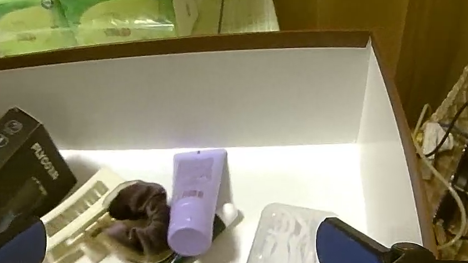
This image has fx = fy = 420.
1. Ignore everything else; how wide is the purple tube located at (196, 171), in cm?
3.1 cm wide.
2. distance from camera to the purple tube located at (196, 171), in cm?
I'd estimate 31.2 cm.
